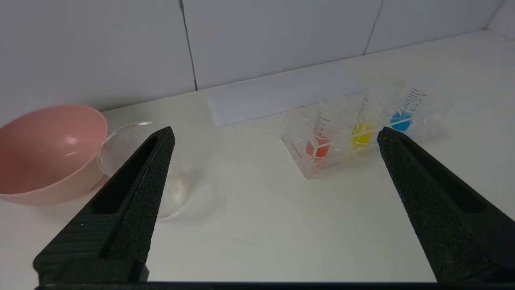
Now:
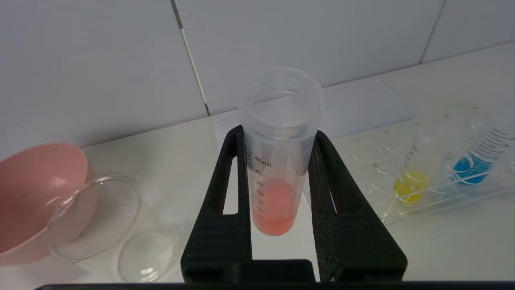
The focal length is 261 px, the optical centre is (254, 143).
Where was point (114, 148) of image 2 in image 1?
[113, 115]
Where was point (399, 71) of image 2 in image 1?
[350, 59]
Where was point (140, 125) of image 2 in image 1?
[137, 95]
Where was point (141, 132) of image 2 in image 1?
[137, 102]
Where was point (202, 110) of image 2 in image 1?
[192, 85]
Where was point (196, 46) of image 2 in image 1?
[196, 26]
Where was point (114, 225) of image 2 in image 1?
hidden
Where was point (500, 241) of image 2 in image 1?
hidden
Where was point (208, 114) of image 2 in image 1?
[196, 89]
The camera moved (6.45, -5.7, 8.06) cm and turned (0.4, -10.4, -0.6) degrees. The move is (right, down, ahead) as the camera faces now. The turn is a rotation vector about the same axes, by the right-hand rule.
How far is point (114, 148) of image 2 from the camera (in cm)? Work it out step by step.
In image 1: (113, 115)
Lens distortion: small
Corrected for the turn = (113, 115) rotated by (-0.4, 10.4, 0.6) degrees = (170, 118)
Shift in x = 170 - 114 = 56 px
Pixels from centre = 170 - 254 = -84 px
Depth = (focal length · move right - pixels from centre · move ahead) / shift = (261 · 6.45 - (-84) · 8.06) / 56 = (1683.45 - (-677.04)) / 56 = 2360.49 / 56 = 42.2 cm
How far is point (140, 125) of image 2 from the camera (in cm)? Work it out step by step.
In image 1: (137, 95)
Lens distortion: small
Corrected for the turn = (137, 95) rotated by (-0.4, 10.4, 0.6) degrees = (191, 99)
Shift in x = 191 - 140 = 51 px
Pixels from centre = 191 - 254 = -63 px
Depth = (focal length · move right - pixels from centre · move ahead) / shift = (261 · 6.45 - (-63) · 8.06) / 51 = (1683.45 - (-507.78)) / 51 = 2191.23 / 51 = 43.0 cm
